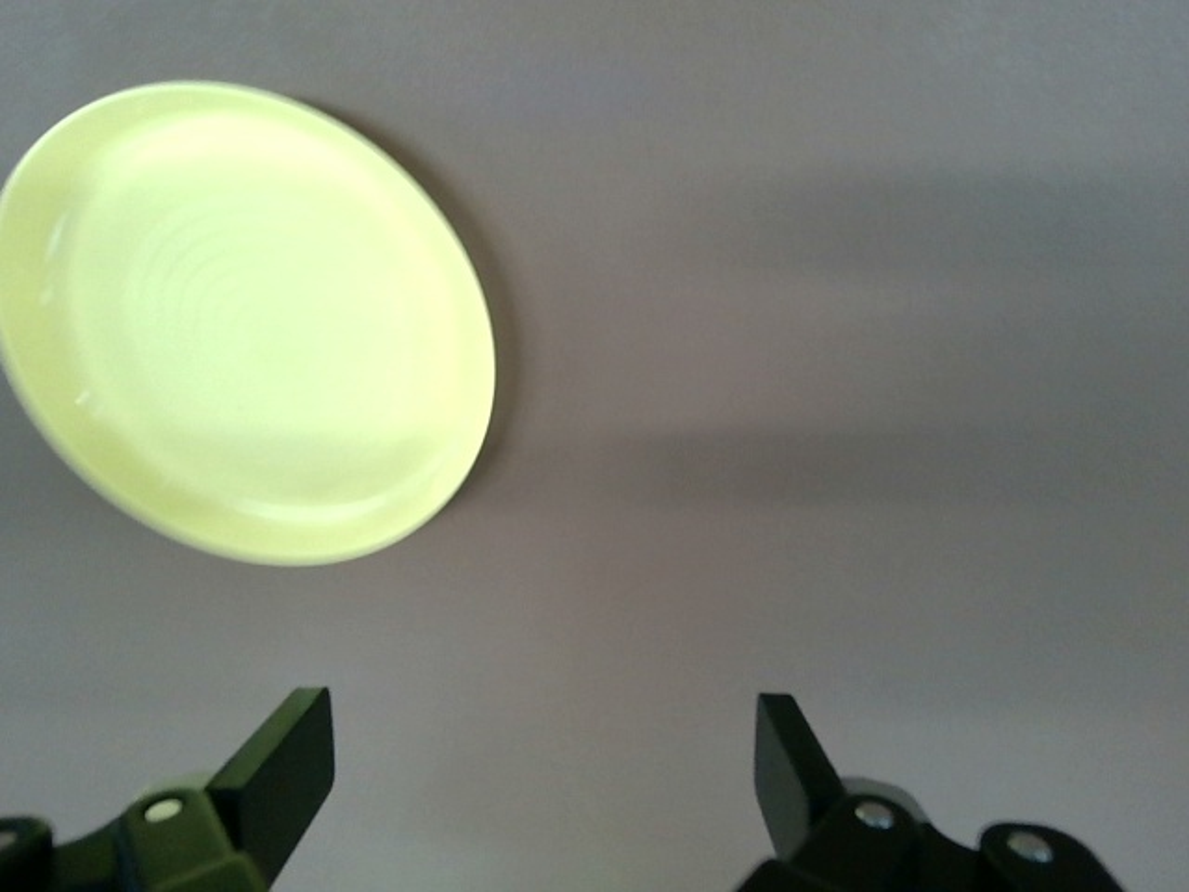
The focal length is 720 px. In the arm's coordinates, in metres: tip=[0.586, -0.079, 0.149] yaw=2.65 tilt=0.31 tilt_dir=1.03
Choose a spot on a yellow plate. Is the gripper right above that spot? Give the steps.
Yellow plate: at (246, 329)
Spot straight below the gripper: (574, 444)
Offset right in the picture ≈ -0.126 m
Offset up in the picture ≈ 0.051 m
Picture right, in the arm's axes = (cos(yaw), sin(yaw)) = (cos(2.65), sin(2.65)) = (-0.882, 0.472)
Picture up, in the arm's axes = (-sin(yaw), cos(yaw)) = (-0.472, -0.882)
Move = offset right × picture right + offset up × picture up = -0.126 × (-0.882, 0.472) + 0.051 × (-0.472, -0.882) = (0.087, -0.104) m
New position = tip + move = (0.586, -0.079) + (0.087, -0.104) = (0.673, -0.183) m
Length of the move = √(0.087² + (-0.104)²) = 0.136 m
Lined up (within 0.02 m)? 0.136 ≥ 0.02, so no
